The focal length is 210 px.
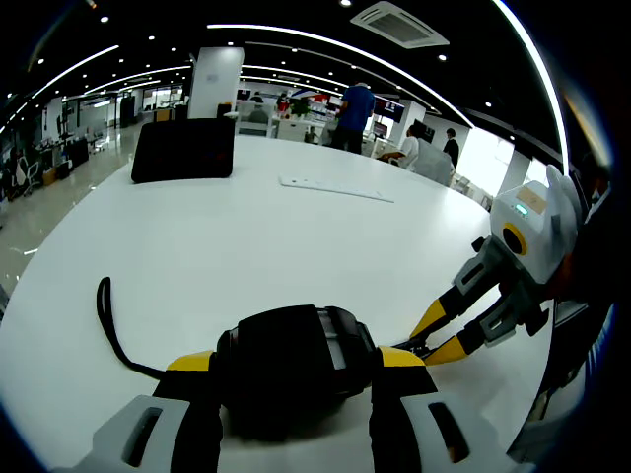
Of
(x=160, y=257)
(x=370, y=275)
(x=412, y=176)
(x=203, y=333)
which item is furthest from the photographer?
(x=412, y=176)

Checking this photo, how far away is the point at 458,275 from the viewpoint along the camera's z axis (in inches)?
6.47

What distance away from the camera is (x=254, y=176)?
16.60 inches

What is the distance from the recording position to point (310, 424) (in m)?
0.110

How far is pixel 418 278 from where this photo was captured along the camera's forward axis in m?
0.267

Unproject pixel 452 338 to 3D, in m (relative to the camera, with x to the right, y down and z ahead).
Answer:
(0.132, 0.078, 0.140)

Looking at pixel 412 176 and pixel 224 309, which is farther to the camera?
pixel 412 176

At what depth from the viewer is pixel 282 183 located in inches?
16.30

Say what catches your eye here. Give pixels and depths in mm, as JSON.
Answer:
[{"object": "black tape measure case", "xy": [288, 384], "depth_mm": 68}]

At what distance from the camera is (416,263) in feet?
0.971

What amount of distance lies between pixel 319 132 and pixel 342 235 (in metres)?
3.307

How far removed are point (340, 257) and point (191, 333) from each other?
0.193 m

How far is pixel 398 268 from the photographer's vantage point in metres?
0.276

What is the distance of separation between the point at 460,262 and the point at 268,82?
726.0 cm

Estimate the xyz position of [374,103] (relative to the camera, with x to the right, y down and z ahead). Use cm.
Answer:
(99.8, -208.6, 230.4)

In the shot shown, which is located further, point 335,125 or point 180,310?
point 335,125

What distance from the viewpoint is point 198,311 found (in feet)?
0.532

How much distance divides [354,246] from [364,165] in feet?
2.097
